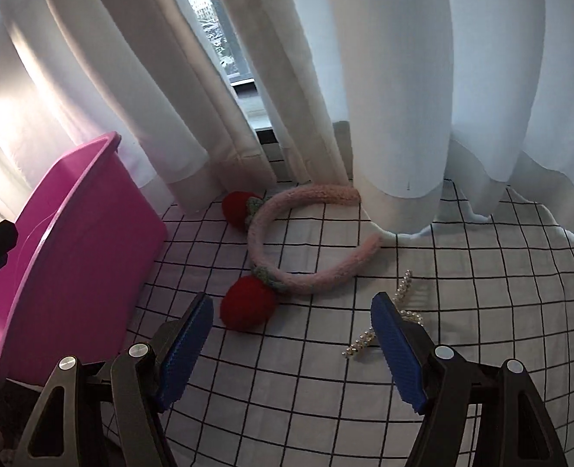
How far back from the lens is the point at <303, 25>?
About 200 mm.

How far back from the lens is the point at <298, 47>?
About 213 mm.

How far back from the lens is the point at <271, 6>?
About 176 mm.

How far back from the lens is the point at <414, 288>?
About 269 mm.

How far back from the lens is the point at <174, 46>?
About 218 mm.

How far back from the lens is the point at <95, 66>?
About 205 mm.

